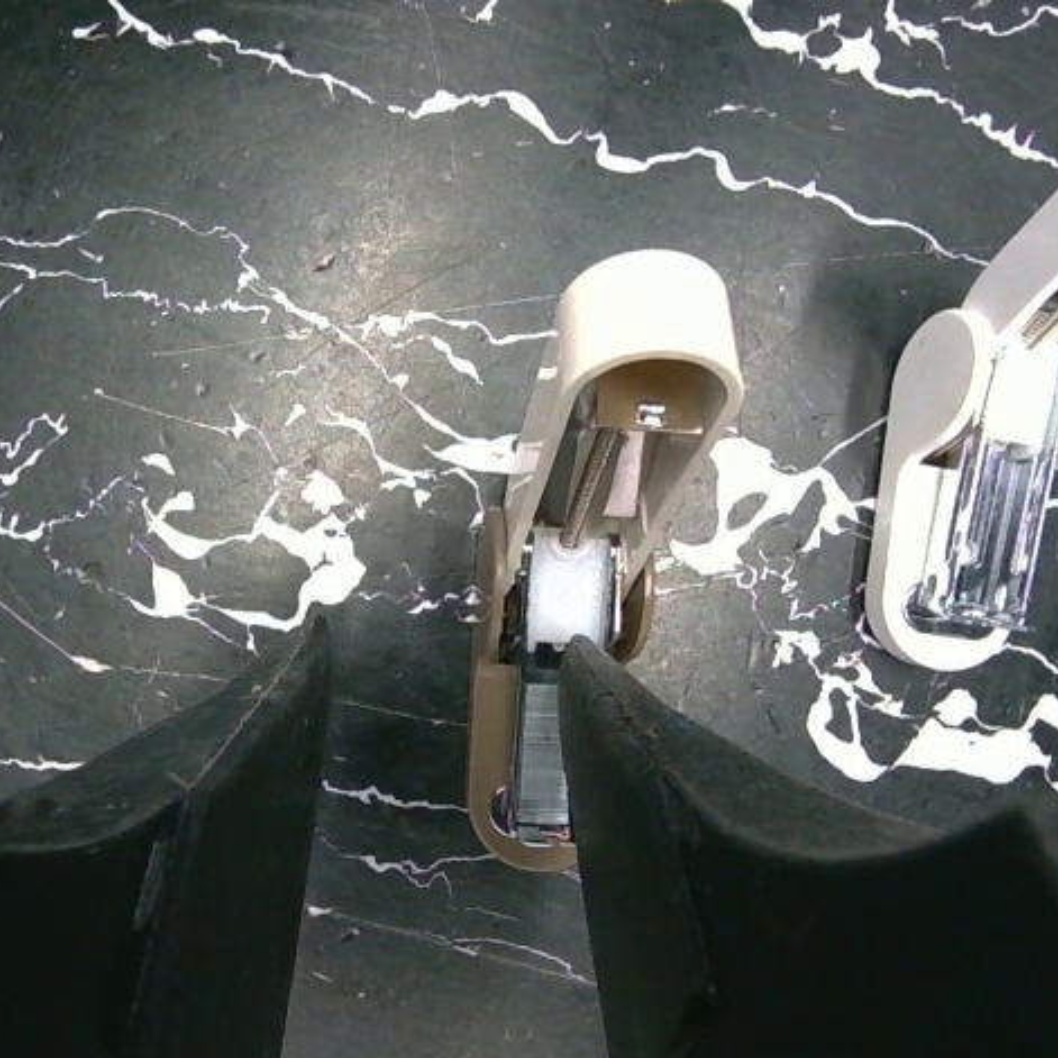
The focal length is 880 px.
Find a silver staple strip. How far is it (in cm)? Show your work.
Pixel: (535, 753)
Edge pixels: (543, 683), (543, 825)
Size in the image = 825 - 683 = 142 px
Real size ≈ 2.5 cm
Depth = focal length * real size / size in the image = 880 * 2.5 / 142 = 15.5 cm
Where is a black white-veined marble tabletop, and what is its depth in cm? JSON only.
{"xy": [43, 295], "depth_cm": 16.1}
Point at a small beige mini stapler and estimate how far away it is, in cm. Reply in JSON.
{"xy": [614, 427], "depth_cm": 10.8}
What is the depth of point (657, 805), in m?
0.079
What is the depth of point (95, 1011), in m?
0.060
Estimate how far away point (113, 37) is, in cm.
16.2
